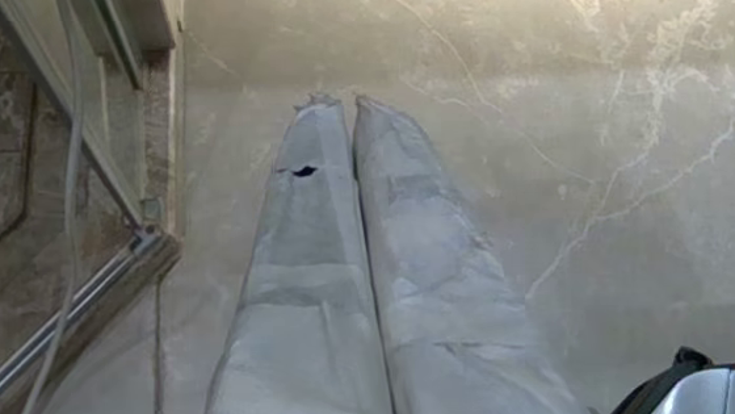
(1) Is the point at column 150, row 36 more in the foreground than the point at column 436, row 4? True or false?
Solution: True.
(2) Does the gap between the lens and the point at column 7, row 185 exceed 10in? True or false?
Solution: True.
(3) How far does the camera sit from the point at column 151, row 345? Reply in plain English.
Solution: The camera is 27.8in from the point at column 151, row 345.
(4) Depth of the point at column 603, row 141 from the viewer? Reply in plain English.
Solution: The point at column 603, row 141 sits about 31.9in away.
